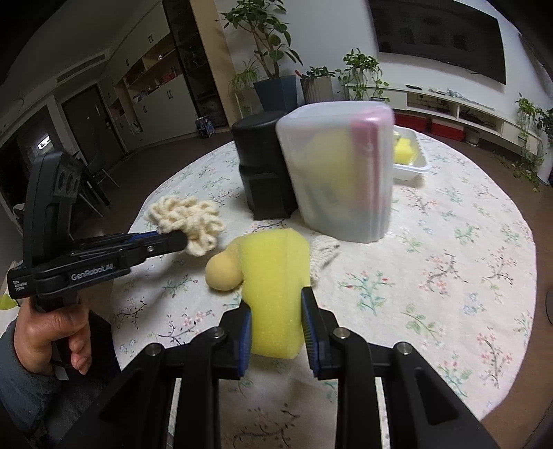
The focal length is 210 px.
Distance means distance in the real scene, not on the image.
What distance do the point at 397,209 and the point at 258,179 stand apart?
168 millimetres

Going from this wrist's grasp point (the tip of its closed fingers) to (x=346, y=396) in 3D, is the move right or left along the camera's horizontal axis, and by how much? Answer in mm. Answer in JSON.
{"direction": "right", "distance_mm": 19}

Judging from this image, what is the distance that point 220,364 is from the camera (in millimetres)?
64

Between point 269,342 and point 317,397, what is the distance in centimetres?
7.1

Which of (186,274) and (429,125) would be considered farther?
(429,125)

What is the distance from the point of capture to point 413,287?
0.156 meters

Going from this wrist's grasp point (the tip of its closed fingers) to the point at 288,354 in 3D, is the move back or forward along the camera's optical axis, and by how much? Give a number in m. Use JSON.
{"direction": "back", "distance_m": 0.033}

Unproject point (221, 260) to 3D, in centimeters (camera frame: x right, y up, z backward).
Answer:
(-5.0, -1.8, -18.3)

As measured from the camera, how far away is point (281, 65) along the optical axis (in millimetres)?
1561

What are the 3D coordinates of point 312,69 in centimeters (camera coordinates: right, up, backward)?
(31.6, 149.3, -139.8)

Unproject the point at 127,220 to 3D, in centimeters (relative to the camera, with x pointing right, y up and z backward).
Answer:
(-122.3, 16.0, -141.3)

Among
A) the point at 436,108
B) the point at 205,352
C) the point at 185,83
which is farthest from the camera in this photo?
the point at 185,83

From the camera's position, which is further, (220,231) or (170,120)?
(170,120)

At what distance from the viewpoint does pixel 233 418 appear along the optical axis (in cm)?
11.3

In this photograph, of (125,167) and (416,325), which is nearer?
(416,325)

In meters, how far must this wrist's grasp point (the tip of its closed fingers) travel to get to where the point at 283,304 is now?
0.033

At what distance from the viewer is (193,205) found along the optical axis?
200 millimetres

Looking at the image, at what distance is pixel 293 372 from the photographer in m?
0.134

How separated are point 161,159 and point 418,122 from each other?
288.8 centimetres

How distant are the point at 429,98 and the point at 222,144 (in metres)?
2.110

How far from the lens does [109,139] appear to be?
10.535 feet

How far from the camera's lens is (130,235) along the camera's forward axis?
0.180 m

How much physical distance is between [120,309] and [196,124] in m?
2.730

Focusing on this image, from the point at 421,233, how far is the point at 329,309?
5.27 inches

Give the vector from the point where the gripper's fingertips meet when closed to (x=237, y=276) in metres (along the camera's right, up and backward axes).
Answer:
(-0.037, 0.003, -0.057)

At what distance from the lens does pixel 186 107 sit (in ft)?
7.393

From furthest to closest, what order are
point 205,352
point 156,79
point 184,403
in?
point 156,79 > point 205,352 > point 184,403
